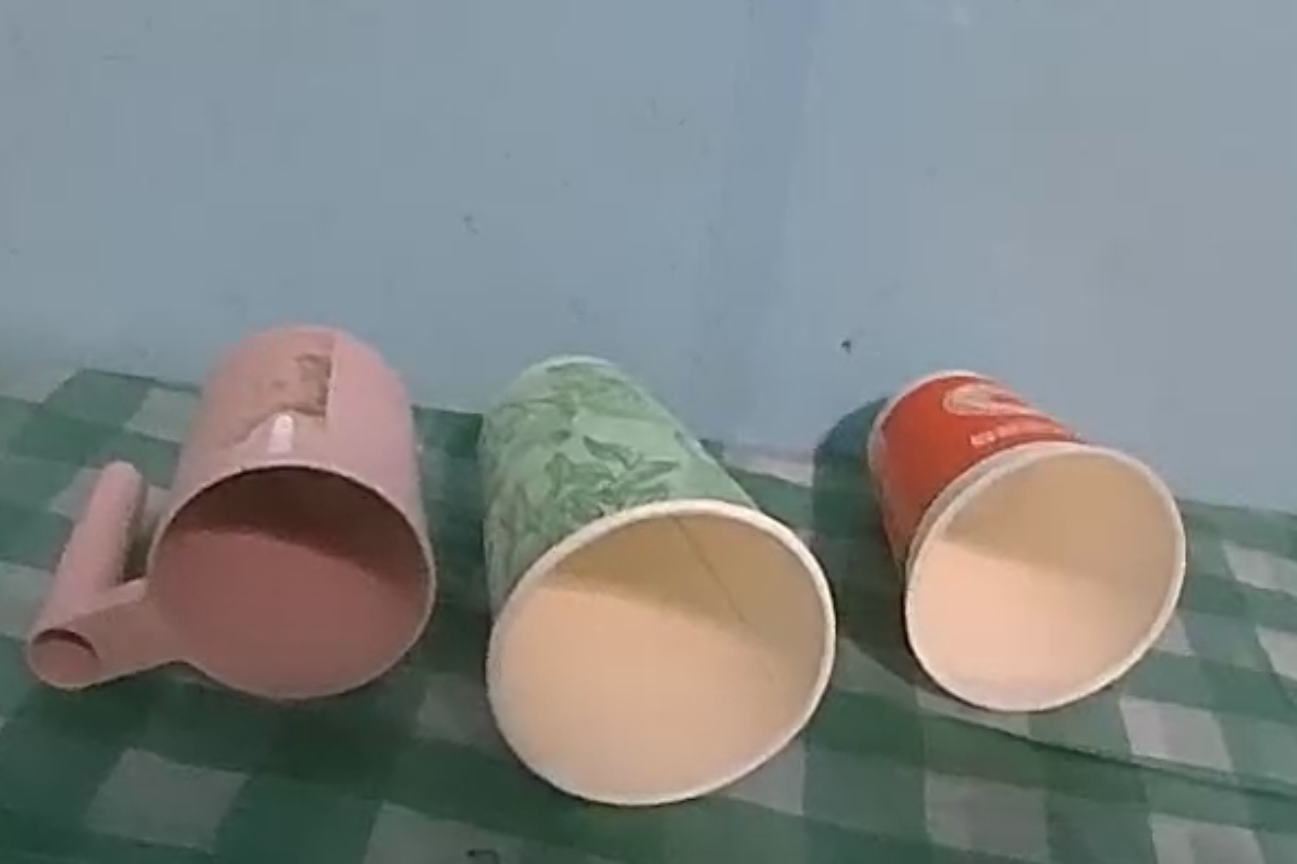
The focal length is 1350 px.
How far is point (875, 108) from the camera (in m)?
0.446
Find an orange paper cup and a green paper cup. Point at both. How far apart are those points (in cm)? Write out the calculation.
Orange paper cup: pixel (1033, 543), depth ≈ 41.7 cm
Green paper cup: pixel (655, 613), depth ≈ 36.7 cm
Difference in the image plane ≈ 12.4 cm
Depth difference = 41.7 - 36.7 = 5.0 cm
Distance = √(difference in the image plane² + depth difference²) = √(12.4² + 5.0²) = 13.4 cm
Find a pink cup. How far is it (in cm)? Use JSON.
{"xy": [291, 554], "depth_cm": 36.9}
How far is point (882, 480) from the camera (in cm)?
44.7
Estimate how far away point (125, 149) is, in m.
0.456
